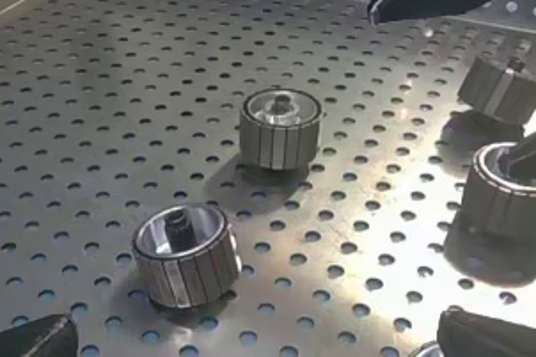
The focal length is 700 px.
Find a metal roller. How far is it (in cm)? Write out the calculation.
Pixel: (187, 254)
Edge pixels: (173, 209), (201, 304)
Size in pixels = sqrt((201 - 173)^2 + (304 - 209)^2) = 99 px
True size ≈ 3.5 cm
Depth = focal length * true size / size in pixels = 700 * 3.5 / 99 = 24.7 cm
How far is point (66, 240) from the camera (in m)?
0.28
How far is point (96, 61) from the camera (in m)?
0.40
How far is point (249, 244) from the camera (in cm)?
27.5
